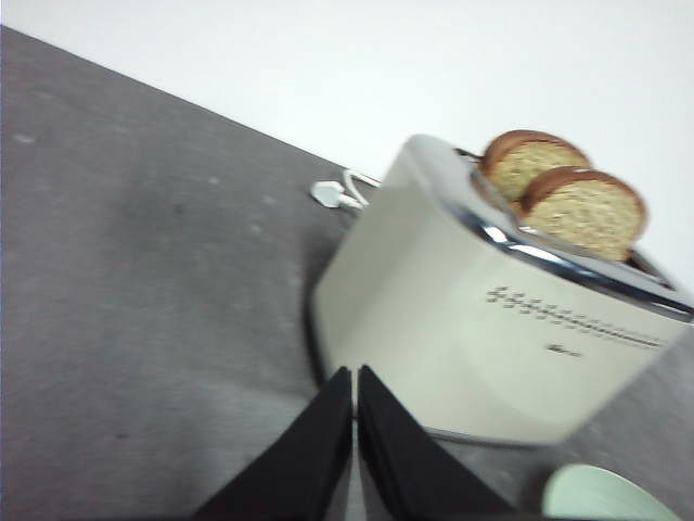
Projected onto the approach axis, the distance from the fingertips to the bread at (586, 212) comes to twenty-two centimetres.
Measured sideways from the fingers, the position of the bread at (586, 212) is sixteen centimetres right.
